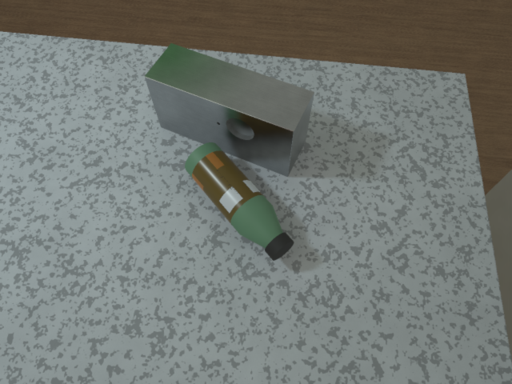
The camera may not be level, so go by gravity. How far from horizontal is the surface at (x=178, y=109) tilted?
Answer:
about 90 deg
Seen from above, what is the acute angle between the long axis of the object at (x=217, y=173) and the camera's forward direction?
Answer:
about 39 deg
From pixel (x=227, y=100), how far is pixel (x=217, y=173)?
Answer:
about 3 inches
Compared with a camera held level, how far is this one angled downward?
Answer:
about 61 deg
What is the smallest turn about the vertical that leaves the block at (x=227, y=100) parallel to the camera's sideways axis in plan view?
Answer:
about 25 deg
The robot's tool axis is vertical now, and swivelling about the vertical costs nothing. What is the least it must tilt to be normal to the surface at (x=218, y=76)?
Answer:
about 0 deg
